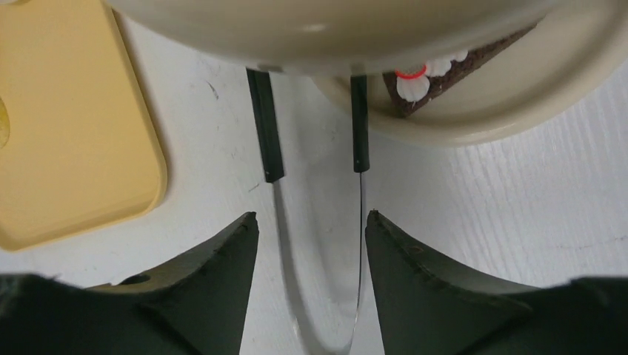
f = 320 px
- Of two statements, 'the chocolate cake slice located at (x=426, y=81) is left of the centre' and 'the chocolate cake slice located at (x=426, y=81) is right of the centre', which is false, the second or the first?
= the first
- To extend this photo's scene beyond the chocolate cake slice located at (x=426, y=81), continuing away from the gripper, should I add canvas on the right or left edge?
= right
- Does a leftward nudge carry the yellow tray located at (x=84, y=164) away from the centre or toward the centre of the image?
= away from the centre
